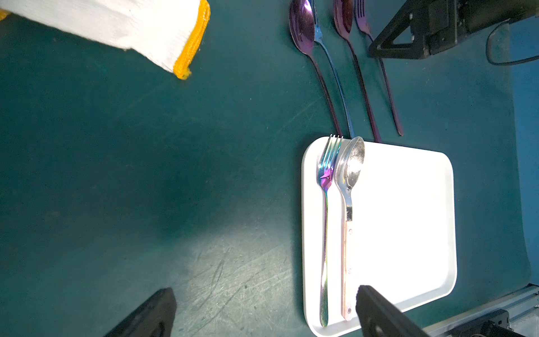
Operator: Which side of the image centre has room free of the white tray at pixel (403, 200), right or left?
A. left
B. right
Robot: A. left
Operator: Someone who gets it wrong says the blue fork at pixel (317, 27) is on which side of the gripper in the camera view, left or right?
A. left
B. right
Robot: A. left
